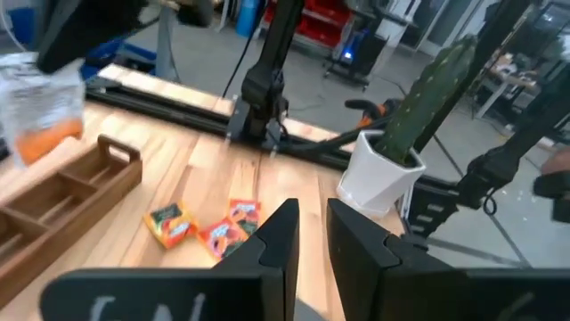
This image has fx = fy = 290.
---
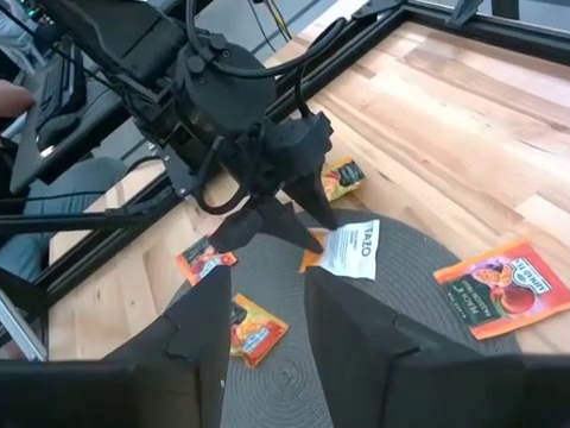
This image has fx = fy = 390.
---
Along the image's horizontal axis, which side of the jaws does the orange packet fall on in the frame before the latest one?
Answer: left
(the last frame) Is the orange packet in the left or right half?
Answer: right
